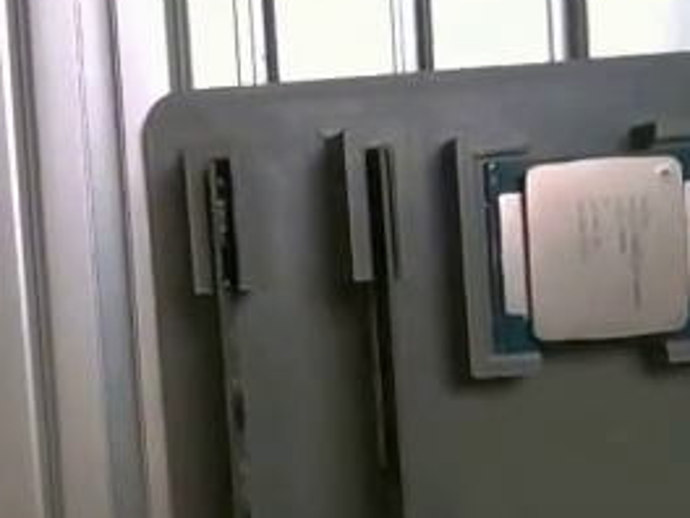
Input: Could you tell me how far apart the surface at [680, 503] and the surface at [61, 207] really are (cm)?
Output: 17.4 centimetres
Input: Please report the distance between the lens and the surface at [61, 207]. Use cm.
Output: 25.9 centimetres
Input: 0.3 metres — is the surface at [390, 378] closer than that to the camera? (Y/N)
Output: Y
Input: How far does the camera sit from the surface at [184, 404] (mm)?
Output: 259 millimetres
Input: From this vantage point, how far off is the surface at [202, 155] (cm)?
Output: 23.6 centimetres
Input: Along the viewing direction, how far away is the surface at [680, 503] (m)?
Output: 0.273 metres
